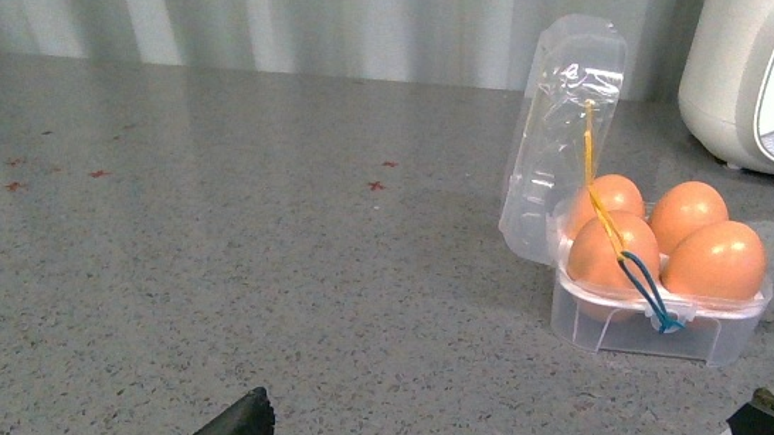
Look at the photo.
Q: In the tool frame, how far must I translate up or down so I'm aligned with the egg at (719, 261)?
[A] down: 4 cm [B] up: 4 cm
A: [A]
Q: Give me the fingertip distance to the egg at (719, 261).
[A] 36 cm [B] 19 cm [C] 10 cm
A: [B]
